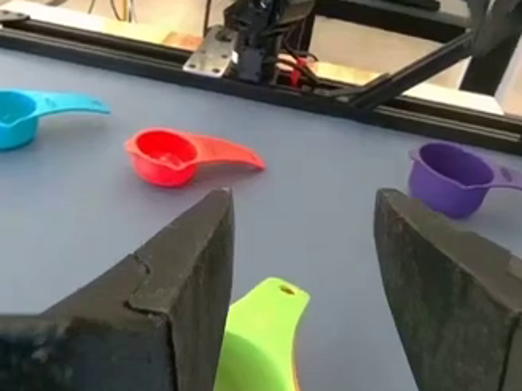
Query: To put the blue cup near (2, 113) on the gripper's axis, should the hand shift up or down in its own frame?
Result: Down.
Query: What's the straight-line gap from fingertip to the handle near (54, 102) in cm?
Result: 43 cm.
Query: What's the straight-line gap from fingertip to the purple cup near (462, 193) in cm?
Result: 40 cm.
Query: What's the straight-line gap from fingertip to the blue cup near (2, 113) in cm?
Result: 44 cm.
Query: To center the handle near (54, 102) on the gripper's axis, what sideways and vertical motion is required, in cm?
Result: 20 cm left, 9 cm down.
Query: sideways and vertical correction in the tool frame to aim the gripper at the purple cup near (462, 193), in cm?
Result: 17 cm right, 16 cm down.
